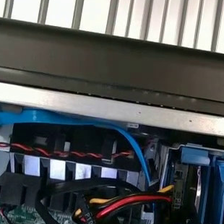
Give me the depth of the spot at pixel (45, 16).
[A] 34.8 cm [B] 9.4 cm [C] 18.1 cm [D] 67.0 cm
A
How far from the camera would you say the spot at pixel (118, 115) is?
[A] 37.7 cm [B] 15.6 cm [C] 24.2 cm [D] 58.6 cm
B
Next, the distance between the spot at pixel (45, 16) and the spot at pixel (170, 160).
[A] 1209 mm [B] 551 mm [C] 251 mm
C
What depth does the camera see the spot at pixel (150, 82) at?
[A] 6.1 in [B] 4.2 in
A
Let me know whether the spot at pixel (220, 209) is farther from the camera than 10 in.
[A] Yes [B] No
B
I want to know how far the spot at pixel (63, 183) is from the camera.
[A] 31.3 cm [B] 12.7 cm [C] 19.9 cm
C
